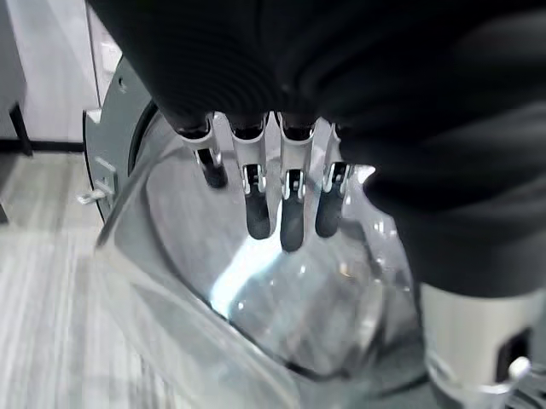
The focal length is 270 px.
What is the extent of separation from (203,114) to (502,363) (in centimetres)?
11.1

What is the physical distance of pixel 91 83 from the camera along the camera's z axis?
80.1 cm

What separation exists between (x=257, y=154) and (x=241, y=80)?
75 millimetres

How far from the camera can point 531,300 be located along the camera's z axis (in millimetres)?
61

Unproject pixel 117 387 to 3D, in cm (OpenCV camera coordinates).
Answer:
(-27.2, 28.2, 44.7)

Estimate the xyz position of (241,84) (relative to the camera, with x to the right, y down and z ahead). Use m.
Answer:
(-0.010, -0.036, 0.072)

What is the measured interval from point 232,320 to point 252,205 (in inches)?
3.94

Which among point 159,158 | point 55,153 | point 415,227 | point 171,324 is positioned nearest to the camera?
point 415,227

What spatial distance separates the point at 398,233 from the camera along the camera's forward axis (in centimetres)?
6.8

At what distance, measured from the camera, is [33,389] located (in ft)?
1.353

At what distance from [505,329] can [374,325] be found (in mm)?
142

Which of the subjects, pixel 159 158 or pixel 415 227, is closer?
pixel 415 227

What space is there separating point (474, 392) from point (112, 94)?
214 millimetres

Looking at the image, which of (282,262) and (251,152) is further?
(282,262)

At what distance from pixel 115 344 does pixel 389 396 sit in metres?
0.502

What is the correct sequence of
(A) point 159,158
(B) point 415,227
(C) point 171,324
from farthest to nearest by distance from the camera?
(C) point 171,324
(A) point 159,158
(B) point 415,227

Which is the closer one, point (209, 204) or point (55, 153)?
point (209, 204)

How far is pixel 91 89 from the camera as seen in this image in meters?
0.811

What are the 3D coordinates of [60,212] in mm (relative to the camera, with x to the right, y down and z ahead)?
(-551, -17, 671)

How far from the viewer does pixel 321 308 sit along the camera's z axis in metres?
0.203

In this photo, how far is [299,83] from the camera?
64 millimetres

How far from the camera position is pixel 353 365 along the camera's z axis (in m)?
0.186

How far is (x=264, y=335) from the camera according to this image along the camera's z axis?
0.199 m
